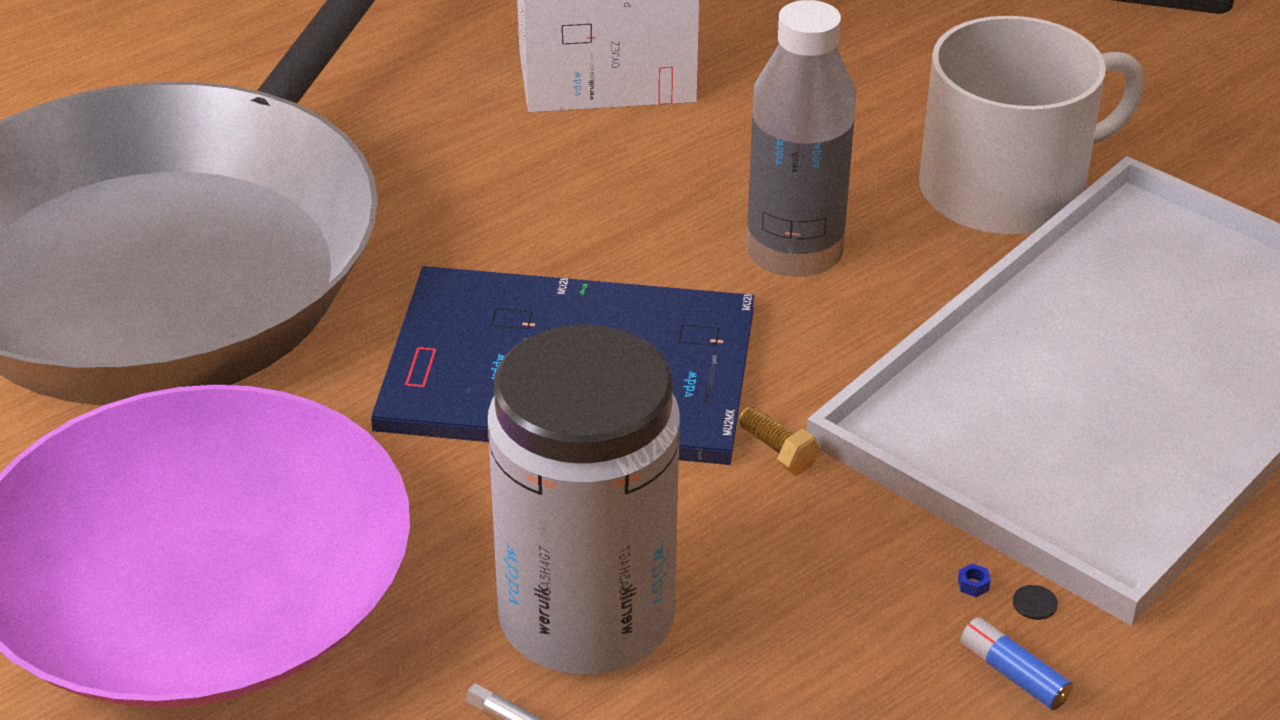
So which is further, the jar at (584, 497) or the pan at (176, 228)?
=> pan
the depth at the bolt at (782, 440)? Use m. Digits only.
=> 1.018
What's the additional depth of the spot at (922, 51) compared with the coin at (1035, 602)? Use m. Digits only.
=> 0.344
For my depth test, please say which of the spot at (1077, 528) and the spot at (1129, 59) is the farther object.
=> spot at (1129, 59)
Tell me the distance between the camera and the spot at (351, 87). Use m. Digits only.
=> 1.266
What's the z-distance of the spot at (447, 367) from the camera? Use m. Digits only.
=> 1.063
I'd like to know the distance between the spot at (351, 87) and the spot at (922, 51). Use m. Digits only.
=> 0.339
